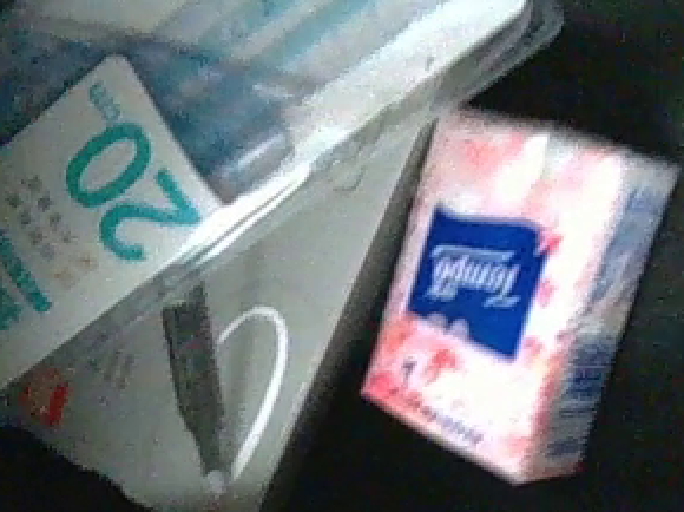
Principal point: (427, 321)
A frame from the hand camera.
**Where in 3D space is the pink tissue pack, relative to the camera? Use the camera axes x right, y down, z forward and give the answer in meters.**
(0.022, -0.007, 0.208)

